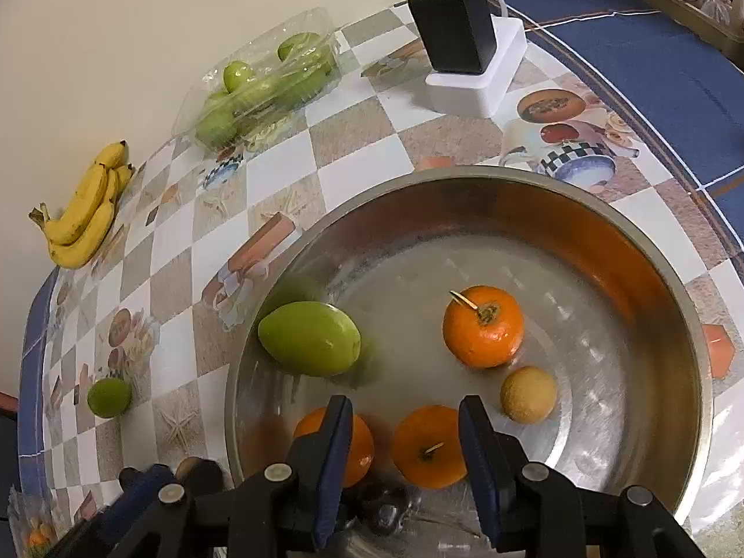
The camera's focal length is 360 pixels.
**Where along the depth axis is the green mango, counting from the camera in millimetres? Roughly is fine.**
168 mm.

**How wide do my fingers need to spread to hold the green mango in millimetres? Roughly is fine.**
38 mm.

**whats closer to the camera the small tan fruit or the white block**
The small tan fruit.

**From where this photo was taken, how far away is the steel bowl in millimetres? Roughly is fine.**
127 mm.

